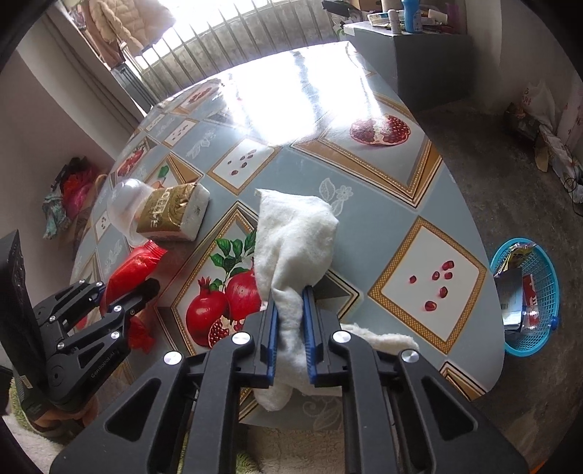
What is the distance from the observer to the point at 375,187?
6.44 inches

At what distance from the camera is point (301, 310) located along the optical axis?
0.109 m

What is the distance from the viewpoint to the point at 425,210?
5.61 inches

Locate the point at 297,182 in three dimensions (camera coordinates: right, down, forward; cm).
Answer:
(0.8, -5.1, 18.9)

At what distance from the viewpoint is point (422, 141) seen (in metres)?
0.171

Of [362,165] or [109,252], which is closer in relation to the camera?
[362,165]

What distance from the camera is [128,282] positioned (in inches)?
6.07

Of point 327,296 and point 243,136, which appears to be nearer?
point 327,296

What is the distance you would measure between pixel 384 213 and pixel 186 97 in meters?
0.546

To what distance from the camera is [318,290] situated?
0.145 meters

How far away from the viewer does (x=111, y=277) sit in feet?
0.496

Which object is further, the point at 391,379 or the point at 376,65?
the point at 376,65

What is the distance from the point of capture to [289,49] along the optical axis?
5.090ft

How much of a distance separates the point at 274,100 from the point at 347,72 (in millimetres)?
122

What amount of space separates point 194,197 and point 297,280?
0.439ft

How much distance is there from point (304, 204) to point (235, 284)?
7.9 cm

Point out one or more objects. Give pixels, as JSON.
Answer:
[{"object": "floor", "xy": [509, 189]}, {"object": "grey cabinet", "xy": [418, 62]}]

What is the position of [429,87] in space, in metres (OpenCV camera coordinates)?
(0.622, -0.684, 0.669)
